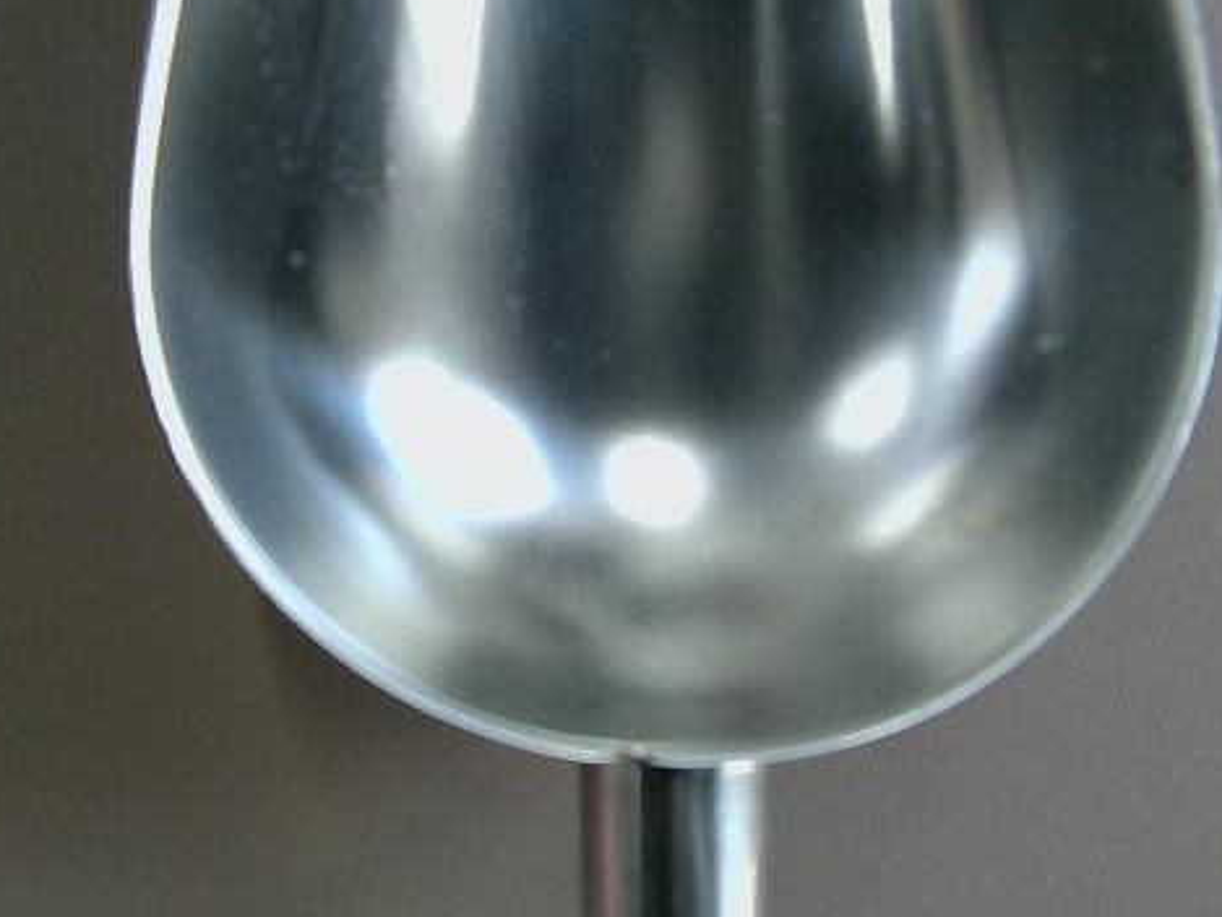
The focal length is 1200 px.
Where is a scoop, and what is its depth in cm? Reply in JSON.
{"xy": [678, 326], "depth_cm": 13.6}
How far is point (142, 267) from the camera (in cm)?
10.9
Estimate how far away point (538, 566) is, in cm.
12.8
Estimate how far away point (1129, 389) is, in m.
0.124
